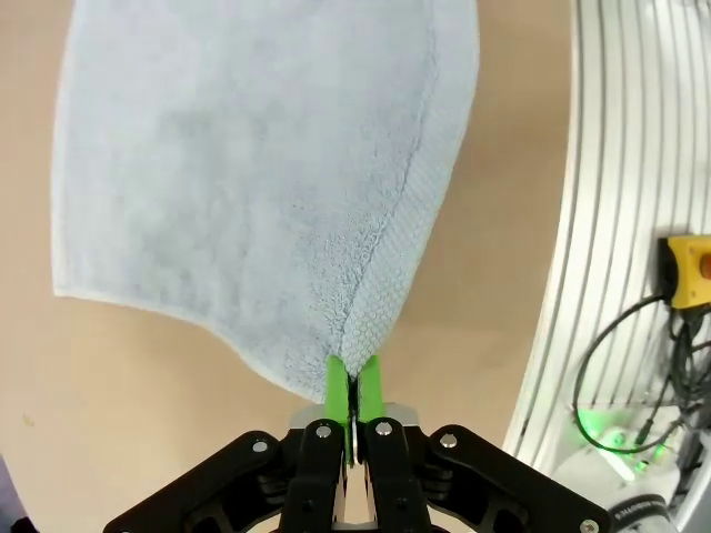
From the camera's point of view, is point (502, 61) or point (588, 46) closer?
point (502, 61)

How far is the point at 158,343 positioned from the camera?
0.298 metres

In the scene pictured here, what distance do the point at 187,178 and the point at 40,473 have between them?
44.0cm

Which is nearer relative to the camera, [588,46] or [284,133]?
[284,133]

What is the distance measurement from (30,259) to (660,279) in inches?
26.79

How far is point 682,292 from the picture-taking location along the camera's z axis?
0.341 meters

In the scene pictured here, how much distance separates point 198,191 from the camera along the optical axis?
268 millimetres

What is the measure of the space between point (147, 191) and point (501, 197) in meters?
0.254

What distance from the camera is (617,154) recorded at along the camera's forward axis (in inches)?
14.45

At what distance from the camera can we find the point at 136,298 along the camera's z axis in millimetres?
289

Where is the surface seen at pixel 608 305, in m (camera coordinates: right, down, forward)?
(0.293, 0.037, 0.403)

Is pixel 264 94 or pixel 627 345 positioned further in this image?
pixel 627 345

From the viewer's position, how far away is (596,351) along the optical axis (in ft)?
1.359

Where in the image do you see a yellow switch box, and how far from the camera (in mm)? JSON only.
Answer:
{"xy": [690, 270], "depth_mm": 328}

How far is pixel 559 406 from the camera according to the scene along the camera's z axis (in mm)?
433

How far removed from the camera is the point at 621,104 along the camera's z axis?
35.4 centimetres

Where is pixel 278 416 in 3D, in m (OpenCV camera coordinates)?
(-0.060, 0.113, 0.303)

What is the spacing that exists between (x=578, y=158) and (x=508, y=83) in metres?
0.189
